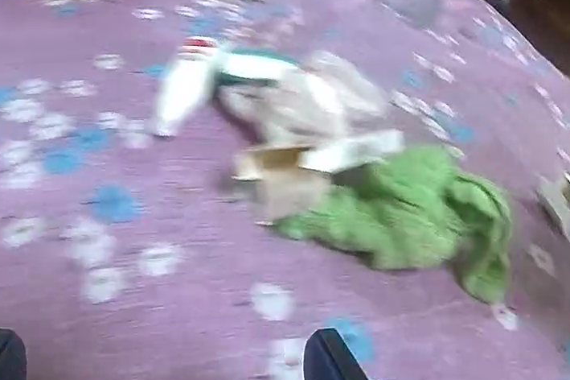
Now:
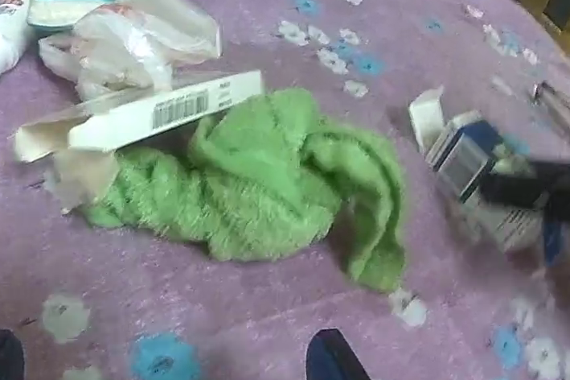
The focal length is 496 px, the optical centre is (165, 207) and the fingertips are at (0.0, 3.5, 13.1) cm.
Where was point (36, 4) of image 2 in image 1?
[226, 57]
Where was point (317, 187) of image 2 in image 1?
[452, 217]
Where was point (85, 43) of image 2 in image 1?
[288, 94]
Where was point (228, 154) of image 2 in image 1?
[401, 186]
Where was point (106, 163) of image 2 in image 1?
[315, 186]
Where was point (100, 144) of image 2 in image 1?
[330, 168]
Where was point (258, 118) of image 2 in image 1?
[416, 163]
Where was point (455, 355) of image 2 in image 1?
[539, 354]
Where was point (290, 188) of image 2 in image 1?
[440, 214]
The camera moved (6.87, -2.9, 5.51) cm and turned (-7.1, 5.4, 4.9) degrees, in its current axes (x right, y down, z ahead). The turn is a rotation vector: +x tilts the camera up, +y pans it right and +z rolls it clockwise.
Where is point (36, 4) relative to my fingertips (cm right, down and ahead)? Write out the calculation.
Same point in image 1: (226, 57)
Lens distortion: too large to triangulate
Estimated depth ≈ 22.9 cm
Right of the camera ≈ -6.5 cm
Down from the camera ≈ -10.2 cm
Offset = (right, down, depth) - fingertips = (-6.5, -10.2, 22.9) - (0.0, 3.5, 13.1) = (-6.5, -13.7, 9.8) cm
Between the fingers? no
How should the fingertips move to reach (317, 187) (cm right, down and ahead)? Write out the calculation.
Same point in image 1: (452, 217)
Lens distortion: too large to triangulate
Estimated depth ≈ 18.4 cm
Right of the camera ≈ 5.8 cm
Down from the camera ≈ -0.8 cm
Offset = (right, down, depth) - fingertips = (5.8, -0.8, 18.4) - (0.0, 3.5, 13.1) = (5.8, -4.3, 5.3) cm
Between the fingers? no
